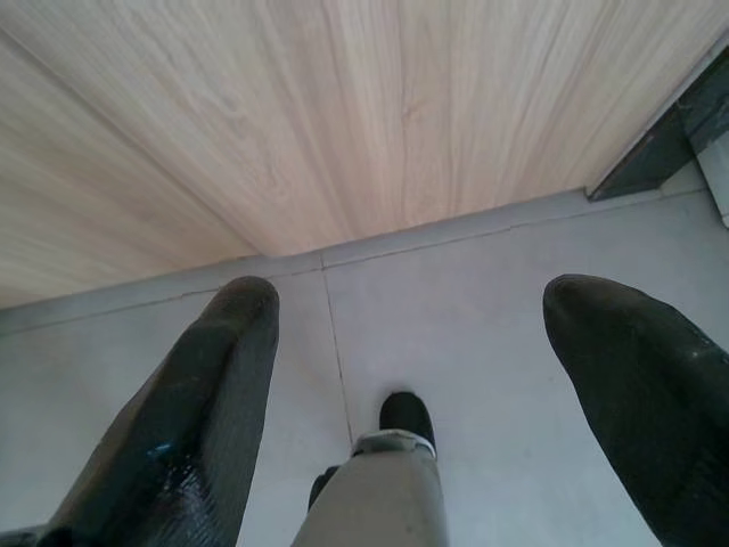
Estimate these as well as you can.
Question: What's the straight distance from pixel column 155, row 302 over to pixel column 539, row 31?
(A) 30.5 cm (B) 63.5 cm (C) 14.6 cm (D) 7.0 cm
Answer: B

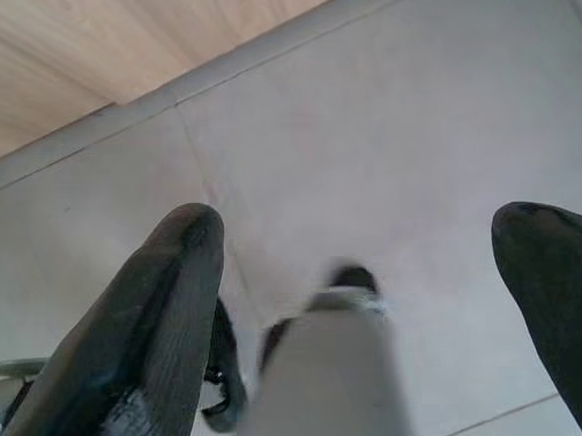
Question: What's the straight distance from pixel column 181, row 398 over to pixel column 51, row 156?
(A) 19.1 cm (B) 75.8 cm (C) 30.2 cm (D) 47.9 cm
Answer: B

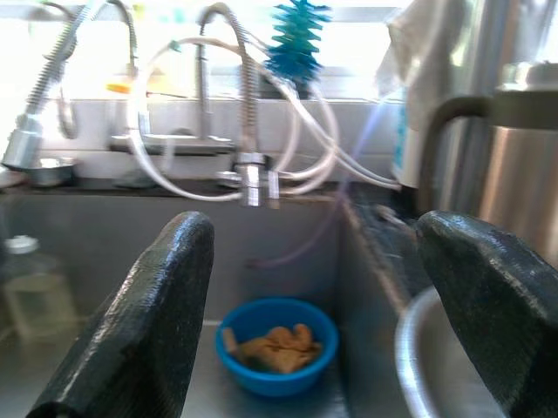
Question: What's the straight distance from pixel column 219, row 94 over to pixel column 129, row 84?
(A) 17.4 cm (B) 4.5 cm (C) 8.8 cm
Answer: A

